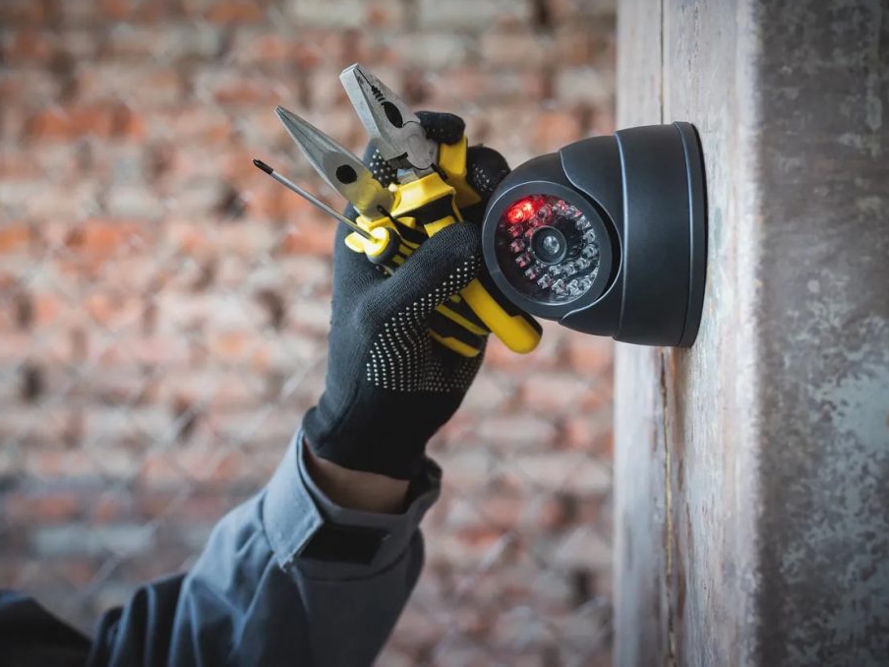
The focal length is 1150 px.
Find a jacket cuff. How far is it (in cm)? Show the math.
Pixel: (320, 511)
Opposite edges: (263, 515), (418, 523)
Size in pixels = sqrt((418 - 263)^2 + (523 - 515)^2) = 155 px
True size: about 9.2 cm
Distance = focal length * true size / size in pixels = 1150 * 9.2 / 155 = 68.3 cm
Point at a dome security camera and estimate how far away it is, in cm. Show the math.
Pixel: (607, 236)
Opposite edges: (485, 250), (704, 223)
Size in pixels = sqrt((704 - 485)^2 + (250 - 223)^2) = 221 px
True size: about 10.2 cm
Distance = focal length * true size / size in pixels = 1150 * 10.2 / 221 = 53.1 cm
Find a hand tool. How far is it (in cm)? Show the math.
Pixel: (430, 191)
Opposite edges: (355, 64), (527, 352)
Size in pixels = sqrt((527 - 355)^2 + (352 - 64)^2) = 335 px
True size: about 17.0 cm
Distance = focal length * true size / size in pixels = 1150 * 17.0 / 335 = 58.4 cm
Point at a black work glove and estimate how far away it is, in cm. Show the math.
Pixel: (397, 338)
Opposite edges: (355, 468), (464, 124)
Size in pixels = sqrt((464 - 355)^2 + (468 - 124)^2) = 361 px
True size: about 20.0 cm
Distance = focal length * true size / size in pixels = 1150 * 20.0 / 361 = 63.7 cm
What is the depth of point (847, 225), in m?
0.459
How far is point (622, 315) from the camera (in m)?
0.531
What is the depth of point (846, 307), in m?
0.460
